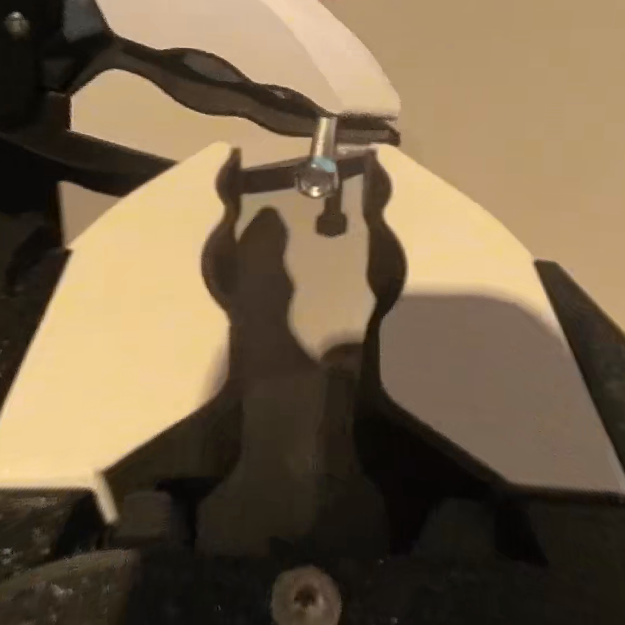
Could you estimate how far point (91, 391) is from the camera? Approx. 7.3 cm.
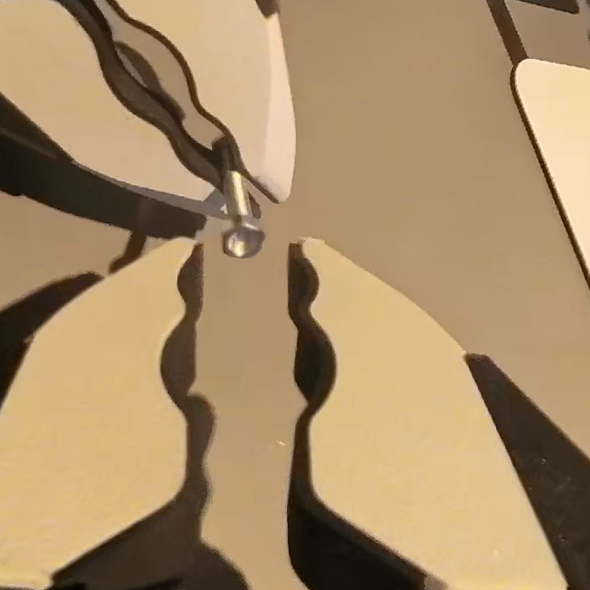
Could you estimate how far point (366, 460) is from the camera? Approx. 7.6 cm.
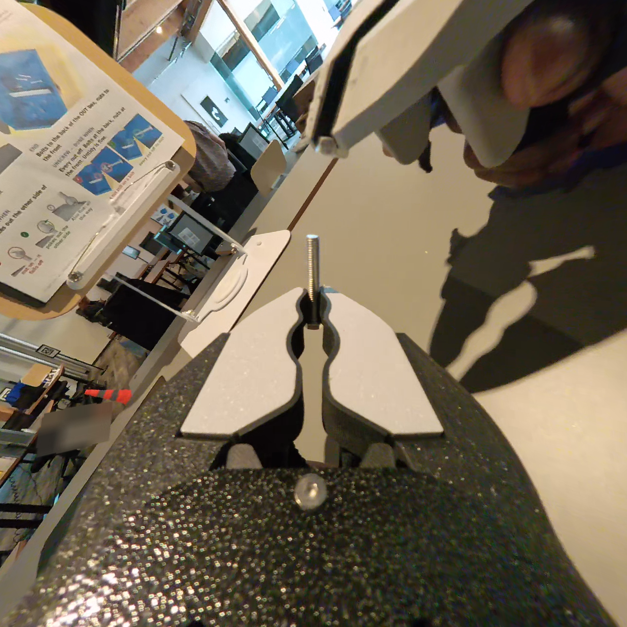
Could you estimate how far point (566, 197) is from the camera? Approx. 15.7 cm.
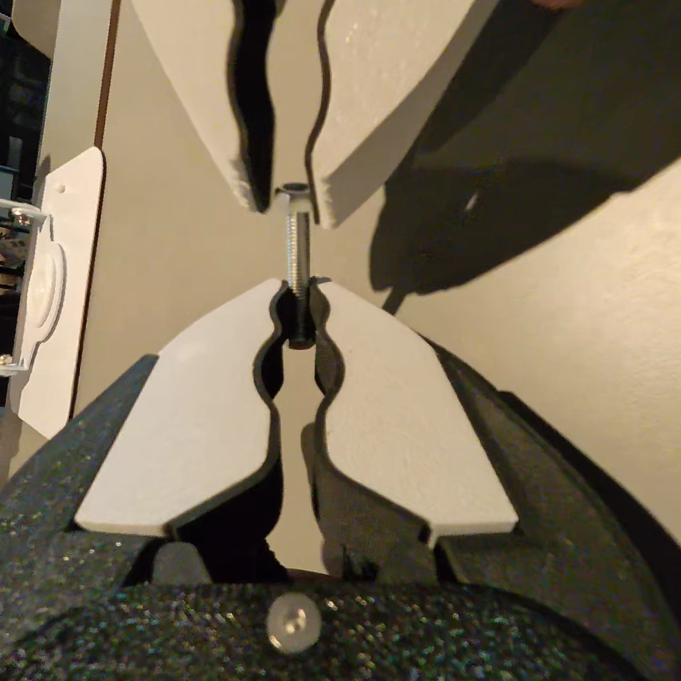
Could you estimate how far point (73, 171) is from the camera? Approx. 34.4 cm.
